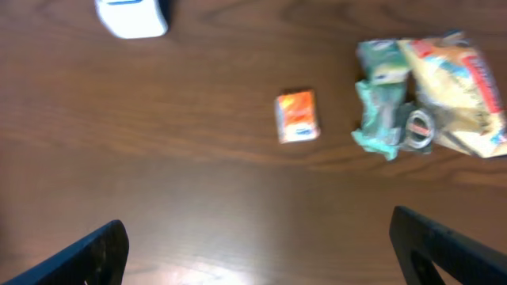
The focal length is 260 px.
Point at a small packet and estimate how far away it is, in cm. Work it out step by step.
Position in the image: (295, 104)
Edge pixels: (292, 93), (300, 140)
Apparent size = √((300 - 292)² + (140 - 93)²) = 48 px
Actual size ≈ 7.3 cm
Depth = focal length × actual size / apparent size = 260 × 7.3 / 48 = 39.5 cm
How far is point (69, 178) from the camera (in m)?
0.44
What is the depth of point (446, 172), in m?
0.40
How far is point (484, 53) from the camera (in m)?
0.41
